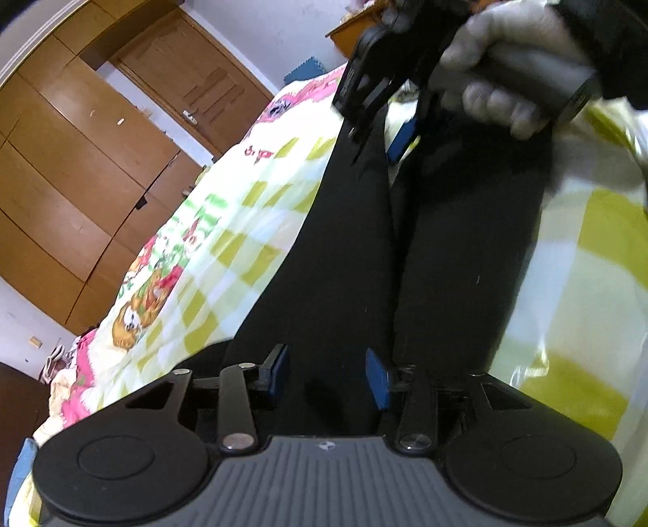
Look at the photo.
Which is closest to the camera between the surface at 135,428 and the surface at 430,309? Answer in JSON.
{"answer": "surface at 135,428"}
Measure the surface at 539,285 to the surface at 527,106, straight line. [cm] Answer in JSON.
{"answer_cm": 11.5}
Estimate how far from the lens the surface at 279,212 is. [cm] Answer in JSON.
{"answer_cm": 41.3}
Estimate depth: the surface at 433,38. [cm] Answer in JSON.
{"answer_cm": 15.3}
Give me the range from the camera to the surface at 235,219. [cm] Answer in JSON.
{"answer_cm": 52.6}
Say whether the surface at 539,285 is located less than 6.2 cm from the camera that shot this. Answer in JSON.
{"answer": false}
